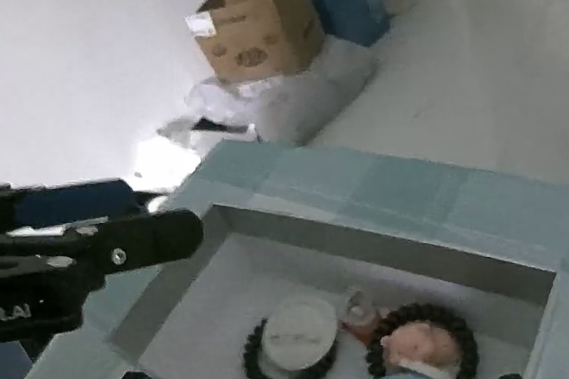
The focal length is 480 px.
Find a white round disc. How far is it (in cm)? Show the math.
Pixel: (302, 331)
Opposite edges: (271, 362), (329, 303)
Size in the image = sqrt((329 - 271)^2 + (362 - 303)^2) = 83 px
Real size ≈ 4.2 cm
Distance = focal length * real size / size in the image = 480 * 4.2 / 83 = 24.3 cm
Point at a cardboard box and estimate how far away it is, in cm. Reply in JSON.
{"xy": [259, 25], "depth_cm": 99.4}
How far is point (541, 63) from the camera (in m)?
1.032
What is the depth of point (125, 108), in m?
1.048
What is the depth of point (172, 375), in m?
0.245
